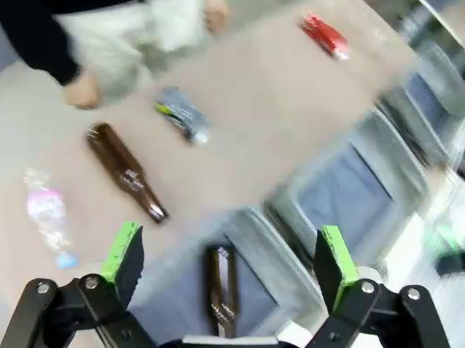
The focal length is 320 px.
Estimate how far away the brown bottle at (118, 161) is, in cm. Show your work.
True size ≈ 19.6 cm
Edges: (92, 126), (162, 220)
Apparent size = √((162 - 92)² + (220 - 126)²) = 117 px
Distance from the camera = focal length · true size / apparent size = 320 · 19.6 / 117 = 53.6 cm
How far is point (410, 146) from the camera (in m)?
0.649
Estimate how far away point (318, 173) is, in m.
0.598
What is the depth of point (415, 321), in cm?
7.1
